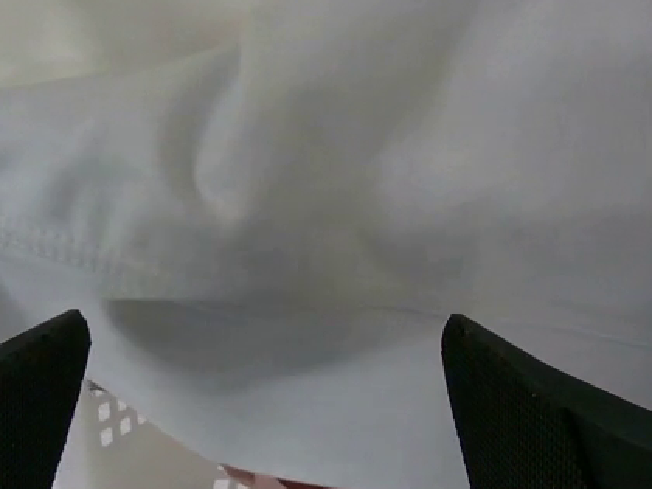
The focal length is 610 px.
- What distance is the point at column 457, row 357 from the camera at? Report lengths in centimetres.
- Its depth is about 13.7 centimetres.
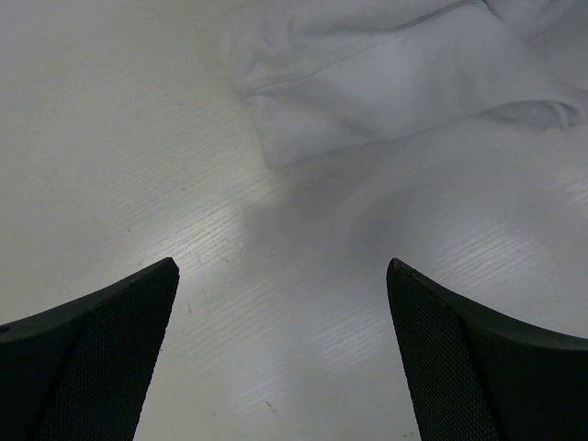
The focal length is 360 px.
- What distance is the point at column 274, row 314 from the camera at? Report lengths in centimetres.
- Its depth is about 29.3 centimetres.
